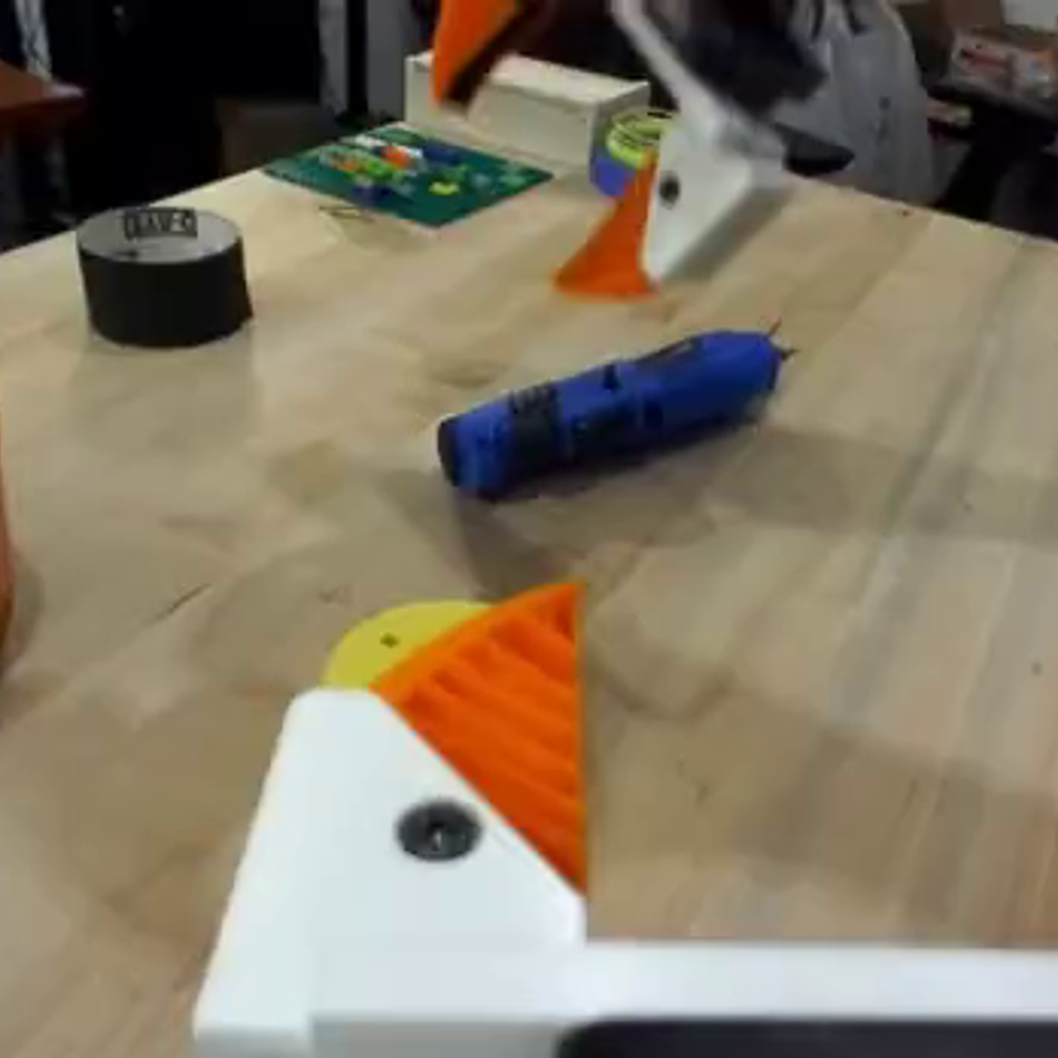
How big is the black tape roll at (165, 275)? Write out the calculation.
True size ≈ 8.4 cm
Edge pixels: (82, 286), (245, 266)
Apparent size = sqrt((245 - 82)^2 + (286 - 266)^2) = 164 px
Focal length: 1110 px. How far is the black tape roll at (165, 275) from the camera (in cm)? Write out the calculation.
Depth = focal length * true size / apparent size = 1110 * 8.4 / 164 = 56.9 cm
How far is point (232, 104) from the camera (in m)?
2.481
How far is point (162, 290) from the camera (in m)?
0.578
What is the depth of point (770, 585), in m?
0.482
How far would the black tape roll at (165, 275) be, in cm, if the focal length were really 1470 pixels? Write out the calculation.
Depth = focal length * true size / apparent size = 1470 * 8.4 / 164 = 75.3 cm
